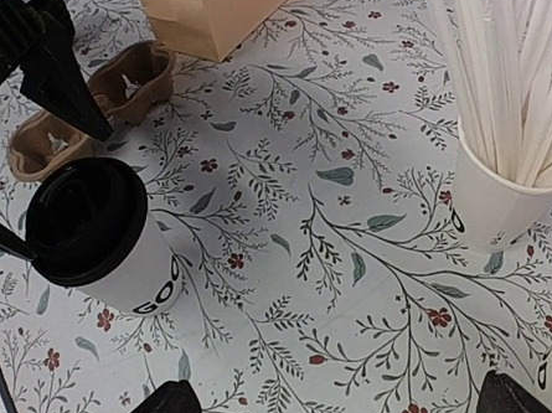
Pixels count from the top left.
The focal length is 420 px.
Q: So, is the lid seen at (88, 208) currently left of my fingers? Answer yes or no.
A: yes
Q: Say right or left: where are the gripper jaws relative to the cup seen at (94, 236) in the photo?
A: right
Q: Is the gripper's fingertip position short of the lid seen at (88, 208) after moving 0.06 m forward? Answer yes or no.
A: yes
